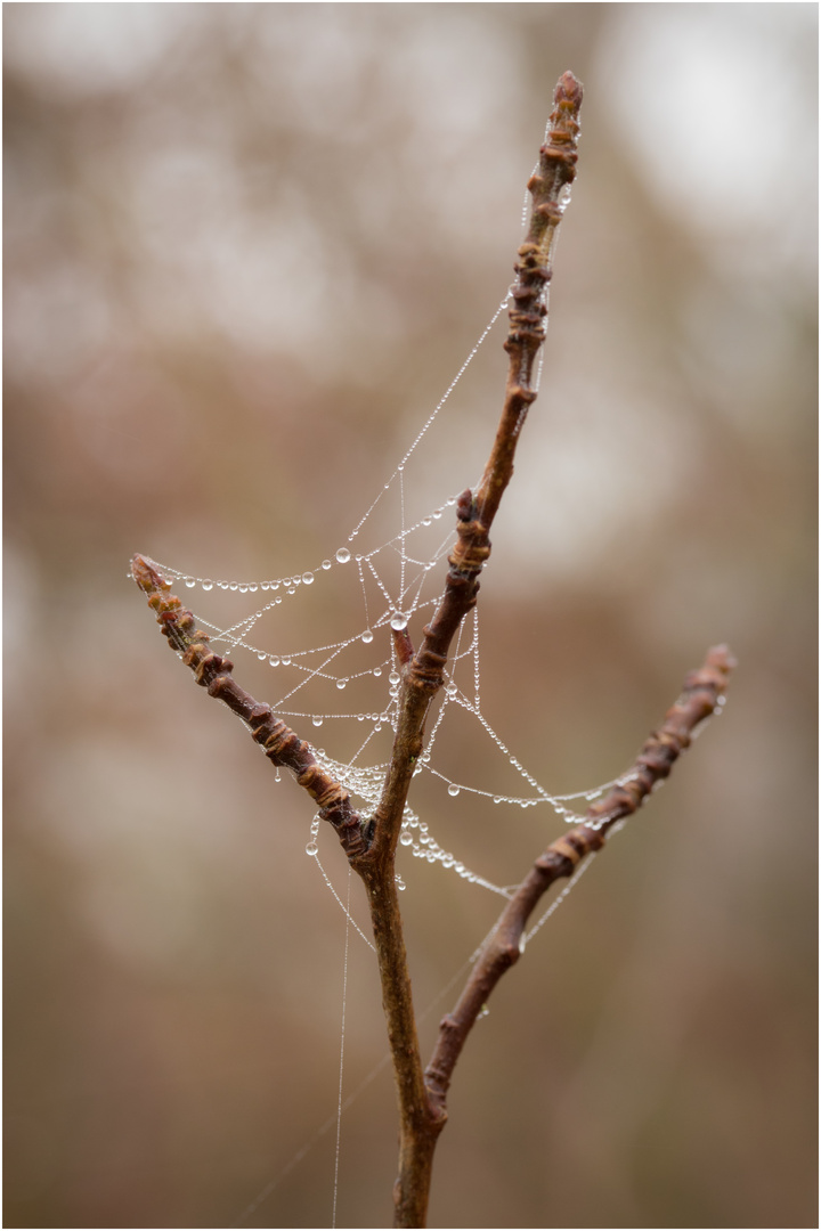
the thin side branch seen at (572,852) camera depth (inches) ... 4.2
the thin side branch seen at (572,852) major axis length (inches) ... 2.2
